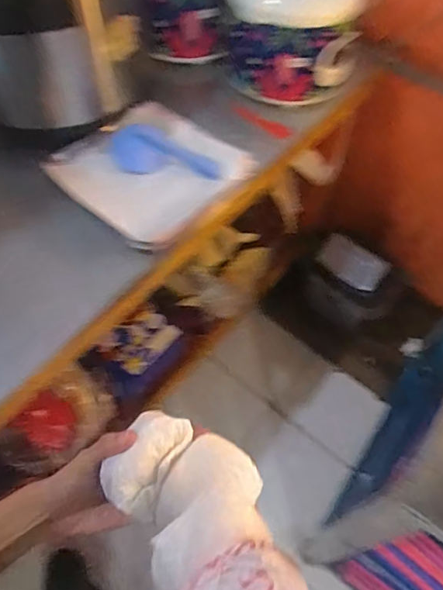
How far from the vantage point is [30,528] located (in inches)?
17.07

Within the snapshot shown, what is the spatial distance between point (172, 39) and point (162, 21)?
0.139ft

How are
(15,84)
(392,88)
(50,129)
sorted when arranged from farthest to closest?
1. (392,88)
2. (50,129)
3. (15,84)

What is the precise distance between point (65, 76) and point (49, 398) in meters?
0.694

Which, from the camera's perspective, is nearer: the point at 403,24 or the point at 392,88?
the point at 403,24

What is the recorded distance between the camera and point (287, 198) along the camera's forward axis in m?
1.253

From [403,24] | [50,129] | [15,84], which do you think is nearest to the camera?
[15,84]

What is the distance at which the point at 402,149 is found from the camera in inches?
52.86

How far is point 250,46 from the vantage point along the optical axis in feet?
2.880

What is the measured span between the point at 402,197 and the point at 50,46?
3.654 ft

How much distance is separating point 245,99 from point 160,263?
423 millimetres

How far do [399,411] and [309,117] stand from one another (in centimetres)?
93.7

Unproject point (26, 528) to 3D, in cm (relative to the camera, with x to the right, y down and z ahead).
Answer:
(-16.0, 19.2, 43.2)

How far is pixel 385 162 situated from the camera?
1404 millimetres

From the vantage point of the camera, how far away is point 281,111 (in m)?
0.986

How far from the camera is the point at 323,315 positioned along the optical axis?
5.094 feet

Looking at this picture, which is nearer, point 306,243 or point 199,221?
point 199,221

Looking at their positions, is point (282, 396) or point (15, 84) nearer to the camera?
point (15, 84)

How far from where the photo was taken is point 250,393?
1626 millimetres

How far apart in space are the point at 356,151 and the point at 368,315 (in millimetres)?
516

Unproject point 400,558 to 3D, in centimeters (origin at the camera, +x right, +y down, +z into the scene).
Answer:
(26.8, 39.0, 74.3)

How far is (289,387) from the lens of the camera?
160.1cm

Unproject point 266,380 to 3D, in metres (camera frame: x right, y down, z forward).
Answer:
(0.151, 0.278, 1.621)
